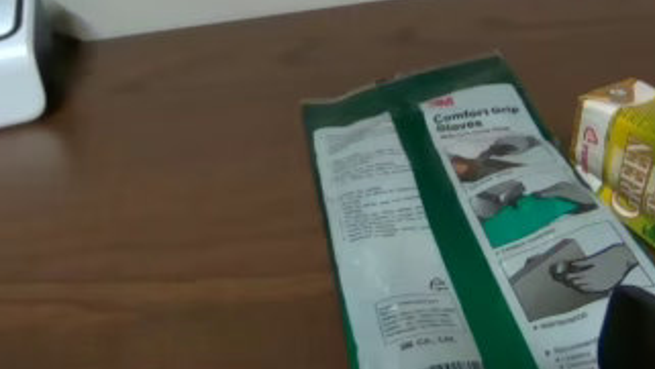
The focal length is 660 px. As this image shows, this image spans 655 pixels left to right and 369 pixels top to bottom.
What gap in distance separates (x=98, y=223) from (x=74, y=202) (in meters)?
0.032

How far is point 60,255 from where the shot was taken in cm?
36.8

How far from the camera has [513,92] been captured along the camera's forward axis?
1.394 ft

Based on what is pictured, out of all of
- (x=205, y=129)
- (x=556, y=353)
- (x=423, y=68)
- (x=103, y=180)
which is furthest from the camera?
(x=423, y=68)

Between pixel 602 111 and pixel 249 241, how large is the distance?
0.626ft

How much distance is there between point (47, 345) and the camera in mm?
318

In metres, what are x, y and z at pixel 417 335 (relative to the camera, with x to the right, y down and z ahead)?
(0.036, 0.062, 0.289)

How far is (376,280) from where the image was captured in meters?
0.319

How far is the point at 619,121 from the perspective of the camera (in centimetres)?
33.0

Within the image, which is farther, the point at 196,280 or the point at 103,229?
the point at 103,229

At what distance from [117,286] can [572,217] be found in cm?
22.7

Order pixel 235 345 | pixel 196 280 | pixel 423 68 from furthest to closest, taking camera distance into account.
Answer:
pixel 423 68 > pixel 196 280 > pixel 235 345

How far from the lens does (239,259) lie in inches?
13.99

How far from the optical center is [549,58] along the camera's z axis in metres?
0.494

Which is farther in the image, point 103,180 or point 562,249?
point 103,180

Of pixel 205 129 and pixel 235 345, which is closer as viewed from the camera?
pixel 235 345

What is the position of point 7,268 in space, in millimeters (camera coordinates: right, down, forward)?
(-181, 48, 363)

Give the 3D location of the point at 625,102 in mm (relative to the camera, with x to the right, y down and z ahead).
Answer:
(143, -41, 335)

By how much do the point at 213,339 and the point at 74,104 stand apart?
0.908 feet

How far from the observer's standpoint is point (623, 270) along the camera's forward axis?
29.3 cm

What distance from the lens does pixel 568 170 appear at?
0.351 metres

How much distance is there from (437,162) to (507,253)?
7.9 cm

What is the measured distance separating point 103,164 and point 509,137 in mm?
259
